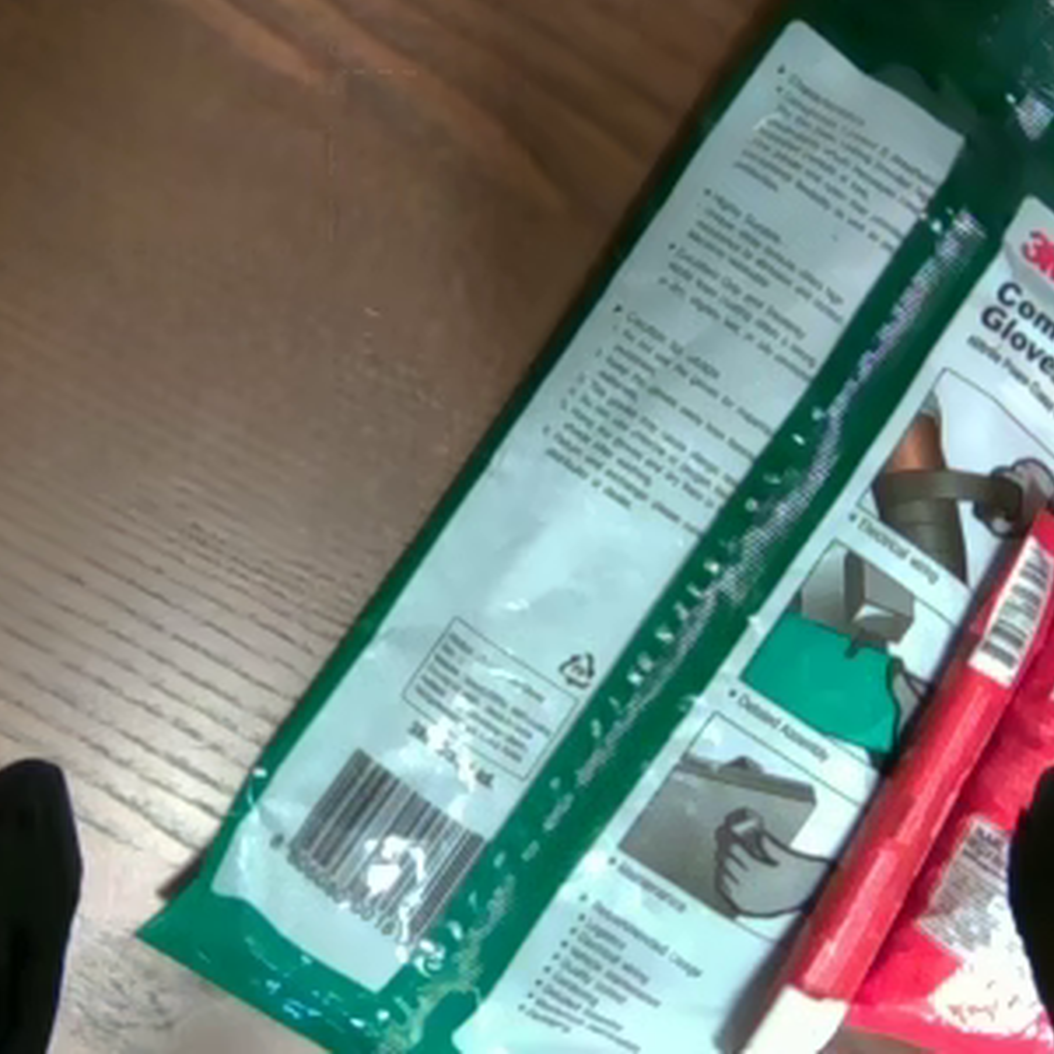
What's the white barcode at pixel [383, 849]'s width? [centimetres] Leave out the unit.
3.7
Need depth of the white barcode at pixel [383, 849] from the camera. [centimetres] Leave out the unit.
25.9
